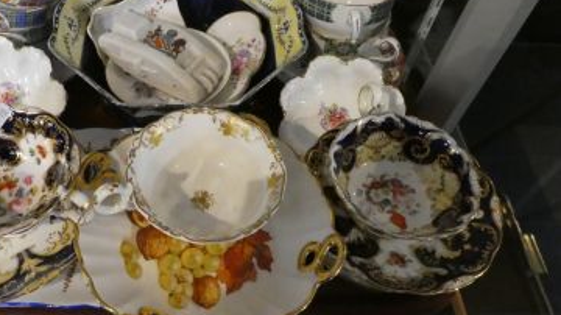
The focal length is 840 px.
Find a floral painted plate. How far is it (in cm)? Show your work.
Position in the image: (236, 267)
Endpoints: (86, 276), (342, 251)
Size in the image = √((342 - 86)² + (276 - 251)²) = 257 px
True size ≈ 18.5 cm
Depth = focal length × true size / size in the image = 840 × 18.5 / 257 = 60.5 cm
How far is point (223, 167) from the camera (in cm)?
64.6
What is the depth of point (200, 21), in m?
0.77
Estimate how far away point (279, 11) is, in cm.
73.2
